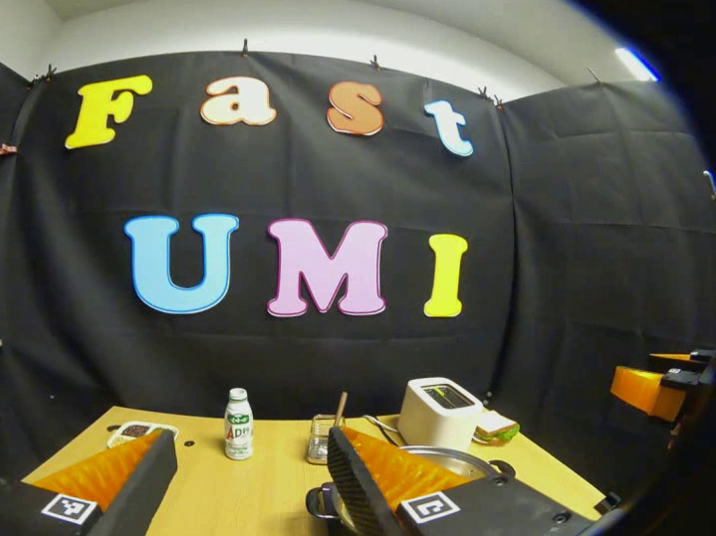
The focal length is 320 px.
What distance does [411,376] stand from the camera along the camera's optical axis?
99.5 cm

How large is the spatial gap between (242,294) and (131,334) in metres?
0.352

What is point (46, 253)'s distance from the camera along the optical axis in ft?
2.023

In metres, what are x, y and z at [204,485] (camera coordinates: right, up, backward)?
(-0.258, -0.496, -0.438)

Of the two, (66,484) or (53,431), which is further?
(53,431)

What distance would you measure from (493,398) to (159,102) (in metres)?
1.756

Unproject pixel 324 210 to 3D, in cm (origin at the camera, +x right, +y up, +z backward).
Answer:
(-9.0, 18.5, -88.9)

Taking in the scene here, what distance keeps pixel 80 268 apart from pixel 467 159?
1357 millimetres

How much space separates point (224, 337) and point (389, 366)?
1.717ft

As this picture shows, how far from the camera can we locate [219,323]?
82.1 centimetres

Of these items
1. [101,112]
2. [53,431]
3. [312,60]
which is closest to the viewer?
[53,431]

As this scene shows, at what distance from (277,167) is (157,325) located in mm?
629

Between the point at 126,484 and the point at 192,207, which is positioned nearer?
the point at 126,484

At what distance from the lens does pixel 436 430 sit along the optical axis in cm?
58.9

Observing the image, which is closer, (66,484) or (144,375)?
(66,484)

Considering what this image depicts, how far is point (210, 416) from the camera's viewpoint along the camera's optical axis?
783 millimetres

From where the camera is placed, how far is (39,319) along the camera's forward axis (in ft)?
1.918

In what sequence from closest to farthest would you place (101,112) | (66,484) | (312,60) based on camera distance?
(66,484), (101,112), (312,60)

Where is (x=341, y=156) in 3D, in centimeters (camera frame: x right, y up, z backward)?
(-3.1, 38.3, -92.3)

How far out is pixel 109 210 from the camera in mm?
701

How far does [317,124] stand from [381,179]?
27.9cm

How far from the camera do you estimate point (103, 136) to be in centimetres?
70.9

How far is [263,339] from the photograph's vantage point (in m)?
0.862
